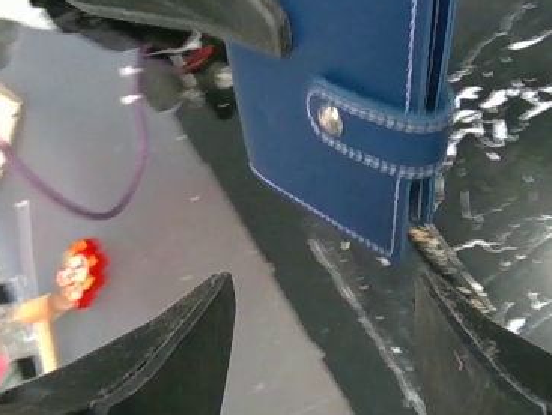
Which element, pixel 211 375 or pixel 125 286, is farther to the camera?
pixel 125 286

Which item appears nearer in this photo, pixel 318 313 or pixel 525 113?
pixel 525 113

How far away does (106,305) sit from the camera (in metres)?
0.65

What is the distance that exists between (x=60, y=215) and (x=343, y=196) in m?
0.58

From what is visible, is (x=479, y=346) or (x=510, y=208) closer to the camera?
(x=479, y=346)

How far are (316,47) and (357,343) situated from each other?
31.5cm

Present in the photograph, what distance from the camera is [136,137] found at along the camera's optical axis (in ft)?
2.01

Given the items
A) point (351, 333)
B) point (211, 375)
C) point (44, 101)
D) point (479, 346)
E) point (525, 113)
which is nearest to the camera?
point (479, 346)

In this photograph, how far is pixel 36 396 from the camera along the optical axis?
0.07 m

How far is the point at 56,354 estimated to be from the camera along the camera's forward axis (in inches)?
28.37

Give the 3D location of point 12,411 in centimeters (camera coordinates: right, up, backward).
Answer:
(-2.8, -2.2, -6.6)

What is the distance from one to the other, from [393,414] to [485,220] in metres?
0.16

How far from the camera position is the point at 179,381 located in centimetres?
9.7

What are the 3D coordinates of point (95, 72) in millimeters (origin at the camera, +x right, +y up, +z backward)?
(-196, 147, -663)

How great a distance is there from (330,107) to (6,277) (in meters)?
0.74

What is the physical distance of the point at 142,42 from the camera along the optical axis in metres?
0.49

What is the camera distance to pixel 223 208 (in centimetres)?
52.9

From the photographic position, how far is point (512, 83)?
0.36 m

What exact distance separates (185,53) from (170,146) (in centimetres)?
8.9

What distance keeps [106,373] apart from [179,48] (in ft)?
1.61

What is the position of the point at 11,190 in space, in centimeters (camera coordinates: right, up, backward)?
(-34.0, 2.2, -79.0)

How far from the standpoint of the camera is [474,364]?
0.09 metres

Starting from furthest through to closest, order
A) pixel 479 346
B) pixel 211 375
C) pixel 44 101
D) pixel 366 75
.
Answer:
pixel 44 101 → pixel 366 75 → pixel 211 375 → pixel 479 346
